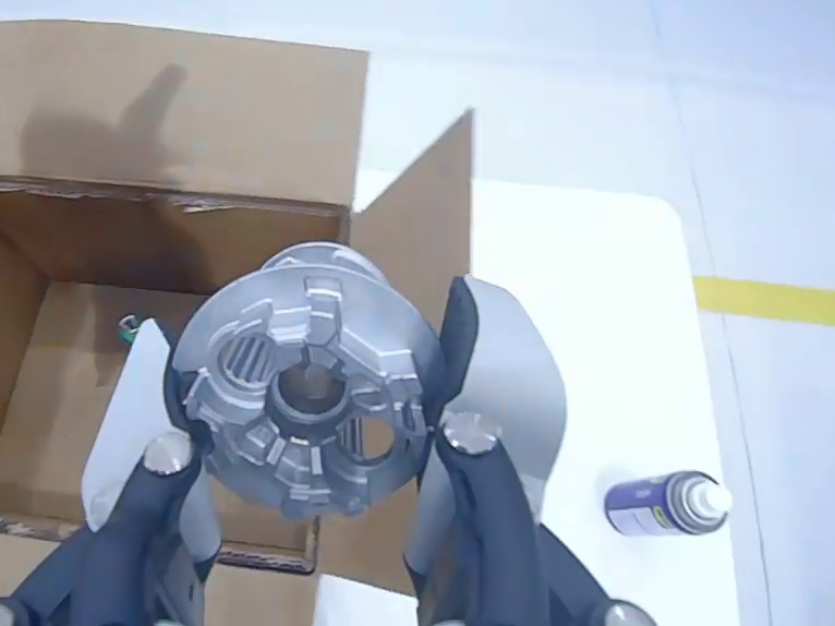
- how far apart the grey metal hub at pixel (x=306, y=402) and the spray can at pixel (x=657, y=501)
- 38.8 centimetres.
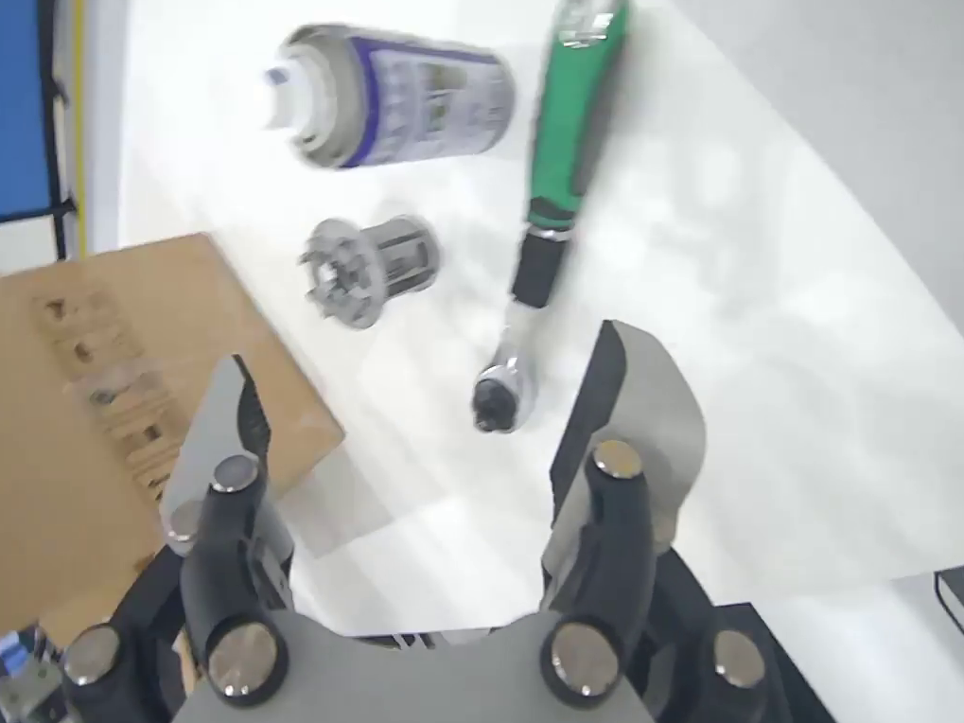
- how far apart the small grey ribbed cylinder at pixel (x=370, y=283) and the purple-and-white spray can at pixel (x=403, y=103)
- 9.4 centimetres.
